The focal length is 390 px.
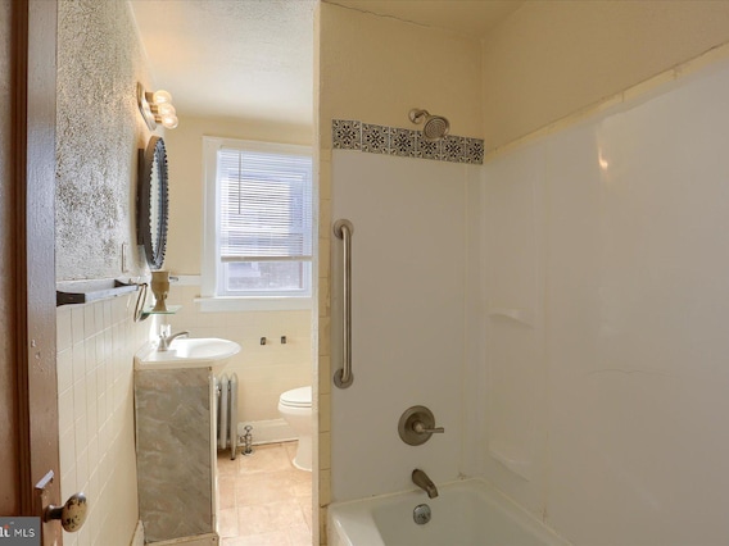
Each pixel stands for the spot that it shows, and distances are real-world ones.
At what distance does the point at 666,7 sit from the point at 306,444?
2.78 meters

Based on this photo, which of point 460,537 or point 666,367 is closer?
point 666,367

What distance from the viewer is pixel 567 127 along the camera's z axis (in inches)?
51.0

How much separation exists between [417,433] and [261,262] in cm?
203

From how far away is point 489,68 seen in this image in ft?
5.48

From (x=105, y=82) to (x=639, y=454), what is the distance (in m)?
2.06

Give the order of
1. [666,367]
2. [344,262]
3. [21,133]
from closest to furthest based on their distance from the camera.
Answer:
[21,133] → [666,367] → [344,262]

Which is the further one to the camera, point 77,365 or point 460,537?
point 460,537

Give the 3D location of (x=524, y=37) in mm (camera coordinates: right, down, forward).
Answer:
(605, -894, 1483)

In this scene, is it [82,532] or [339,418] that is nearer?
[82,532]

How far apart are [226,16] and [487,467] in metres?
2.28

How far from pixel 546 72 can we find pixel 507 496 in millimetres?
1604

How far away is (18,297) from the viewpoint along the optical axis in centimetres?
55

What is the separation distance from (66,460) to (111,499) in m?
0.55

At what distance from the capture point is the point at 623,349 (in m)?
1.12

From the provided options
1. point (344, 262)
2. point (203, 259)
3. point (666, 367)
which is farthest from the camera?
point (203, 259)

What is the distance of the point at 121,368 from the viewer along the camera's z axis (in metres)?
1.60

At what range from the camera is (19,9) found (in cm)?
55

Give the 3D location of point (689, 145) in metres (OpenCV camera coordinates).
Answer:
(0.80, -0.32, 0.97)

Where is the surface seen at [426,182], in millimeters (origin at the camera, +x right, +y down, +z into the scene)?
(256, -373, 1609)

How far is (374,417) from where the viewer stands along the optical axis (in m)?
1.54

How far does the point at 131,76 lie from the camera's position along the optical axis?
1752mm

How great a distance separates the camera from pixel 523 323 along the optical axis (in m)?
1.48
